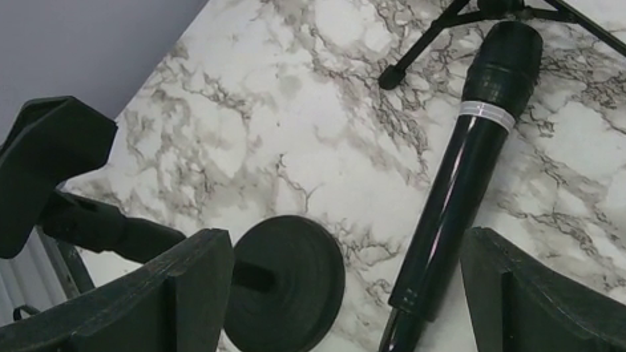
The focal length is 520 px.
Is a right pan the correct fix for the black microphone at 501,80 being off-centre?
Options: yes | no
Answer: yes
Which direction, left or right, do you sweep the black microphone at 501,80 to get it closer to the gripper, as the camera sees it?
Options: left | right
Answer: left
